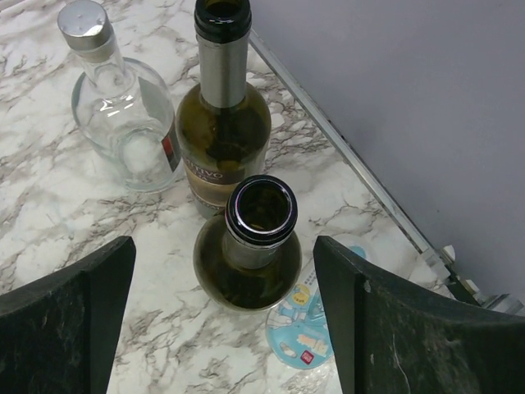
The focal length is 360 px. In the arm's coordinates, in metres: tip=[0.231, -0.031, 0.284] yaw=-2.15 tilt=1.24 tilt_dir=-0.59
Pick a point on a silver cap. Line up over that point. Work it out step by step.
Silver cap: pixel (85, 26)
Spot straight below the gripper: (226, 253)
Error right in the image: about -0.095 m
Error up in the image: about 0.156 m
Image right, in the arm's axes = (cos(yaw), sin(yaw)) = (cos(-2.15), sin(-2.15)) = (-0.547, -0.837)
Image up, in the arm's axes = (-sin(yaw), cos(yaw)) = (0.837, -0.547)
Move = error right * image right + error up * image up = -0.095 * (-0.547, -0.837) + 0.156 * (0.837, -0.547) = (0.183, -0.006) m
Target = tip + move = (0.231, -0.031) + (0.183, -0.006) = (0.414, -0.037) m
Length of the move = sqrt(0.183^2 + (-0.006)^2) = 0.183 m
Lined up to begin with (within 0.02 m)? 0.183 >= 0.02, so no
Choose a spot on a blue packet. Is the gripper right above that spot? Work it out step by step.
Blue packet: pixel (303, 317)
Spot straight below the gripper: (226, 253)
Error right in the image: about 0.081 m
Error up in the image: about -0.018 m
Image right, in the arm's axes = (cos(yaw), sin(yaw)) = (cos(-2.15), sin(-2.15)) = (-0.547, -0.837)
Image up, in the arm's axes = (-sin(yaw), cos(yaw)) = (0.837, -0.547)
Move = error right * image right + error up * image up = 0.081 * (-0.547, -0.837) + (-0.018) * (0.837, -0.547) = (-0.059, -0.058) m
Target = tip + move = (0.231, -0.031) + (-0.059, -0.058) = (0.172, -0.089) m
Length of the move = sqrt((-0.059)^2 + (-0.058)^2) = 0.083 m
Lined up (within 0.02 m)? 0.083 >= 0.02, so no
